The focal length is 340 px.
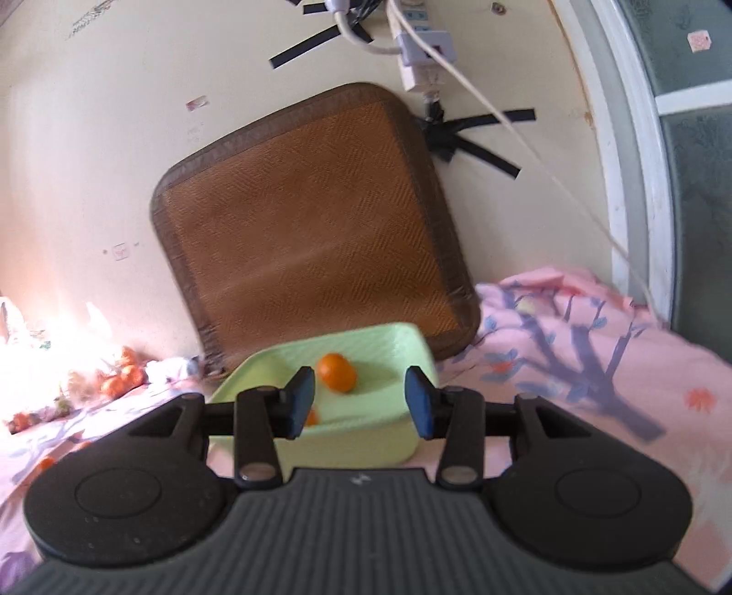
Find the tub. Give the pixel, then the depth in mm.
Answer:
(389, 348), 323 mm

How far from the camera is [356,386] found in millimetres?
326

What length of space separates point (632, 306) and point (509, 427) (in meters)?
0.39

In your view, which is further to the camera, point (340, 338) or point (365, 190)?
point (365, 190)

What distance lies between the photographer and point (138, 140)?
39.4 cm

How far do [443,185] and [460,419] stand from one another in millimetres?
368

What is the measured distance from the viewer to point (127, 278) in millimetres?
451

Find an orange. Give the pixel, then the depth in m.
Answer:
(337, 372), 0.315 m

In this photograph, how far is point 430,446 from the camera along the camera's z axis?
0.694 feet

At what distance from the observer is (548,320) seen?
1.065ft

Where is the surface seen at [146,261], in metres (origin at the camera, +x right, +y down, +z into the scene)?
(-0.320, -0.050, 0.442)

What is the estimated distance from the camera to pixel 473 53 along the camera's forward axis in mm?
345

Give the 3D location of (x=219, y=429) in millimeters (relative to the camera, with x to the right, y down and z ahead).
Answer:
(-37, 36, 81)

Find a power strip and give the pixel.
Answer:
(423, 55)

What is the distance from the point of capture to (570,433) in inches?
2.54

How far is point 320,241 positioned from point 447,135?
203mm

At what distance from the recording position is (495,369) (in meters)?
0.29

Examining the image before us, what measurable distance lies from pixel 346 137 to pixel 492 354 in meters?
0.29
